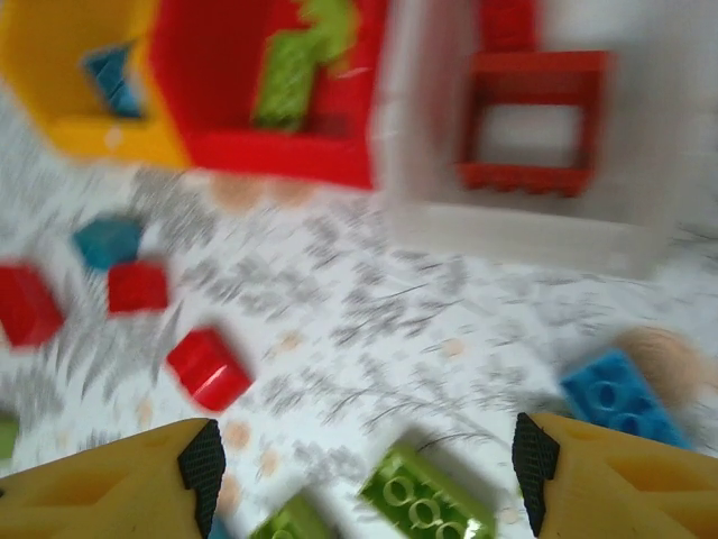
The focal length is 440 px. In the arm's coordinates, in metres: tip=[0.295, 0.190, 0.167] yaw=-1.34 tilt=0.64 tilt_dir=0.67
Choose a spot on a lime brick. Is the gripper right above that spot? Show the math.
Lime brick: pixel (424, 508)
Going straight down, the gripper lands at: (451, 370)
Error right in the picture ≈ -0.014 m
Error up in the picture ≈ -0.067 m
Picture right, in the arm's axes = (cos(yaw), sin(yaw)) = (cos(-1.34), sin(-1.34)) = (0.229, -0.973)
Picture up, in the arm's axes = (-sin(yaw), cos(yaw)) = (0.973, 0.229)
Move = error right * picture right + error up * picture up = -0.014 * (0.229, -0.973) + (-0.067) * (0.973, 0.229) = (-0.068, -0.002) m
Goal = tip + move = (0.295, 0.190) + (-0.068, -0.002) = (0.227, 0.188) m
Distance to move = sqrt((-0.068)^2 + (-0.002)^2) = 0.068 m
Lined up (within 0.02 m)? 0.068 >= 0.02, so no
